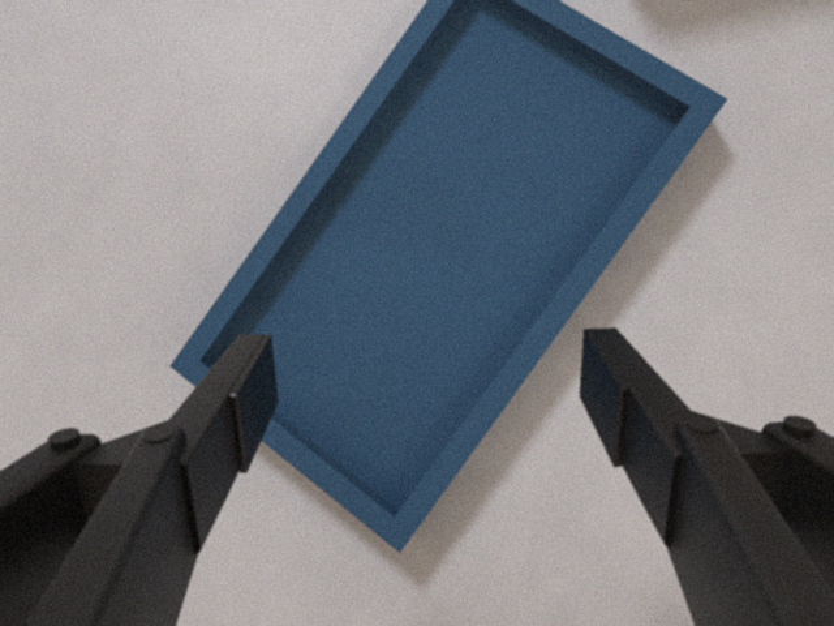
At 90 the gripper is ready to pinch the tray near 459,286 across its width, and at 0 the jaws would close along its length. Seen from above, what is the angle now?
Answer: 53°
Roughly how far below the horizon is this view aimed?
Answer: 79°
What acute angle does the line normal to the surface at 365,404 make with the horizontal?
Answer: 90°
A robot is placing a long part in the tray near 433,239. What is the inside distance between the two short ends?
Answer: 6.9 in
